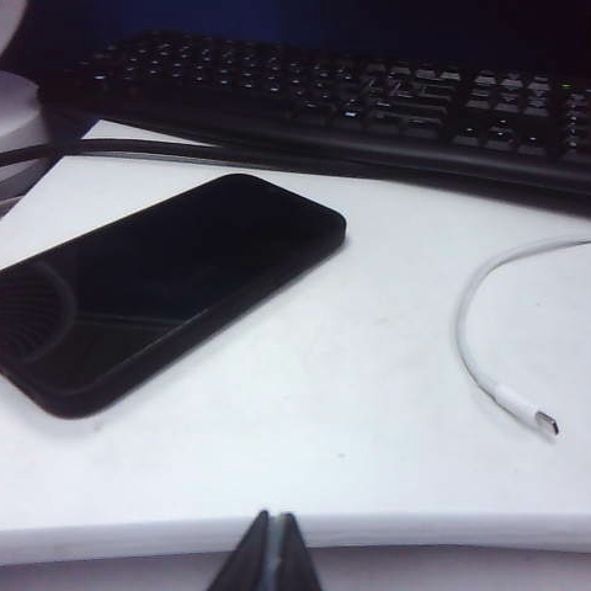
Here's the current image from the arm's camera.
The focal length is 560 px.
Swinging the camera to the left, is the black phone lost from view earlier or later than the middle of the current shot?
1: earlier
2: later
2: later
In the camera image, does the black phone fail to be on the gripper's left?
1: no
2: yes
1: no
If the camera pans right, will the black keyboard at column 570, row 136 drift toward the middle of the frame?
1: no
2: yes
2: yes
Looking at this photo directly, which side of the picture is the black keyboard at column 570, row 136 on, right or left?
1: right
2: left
1: right
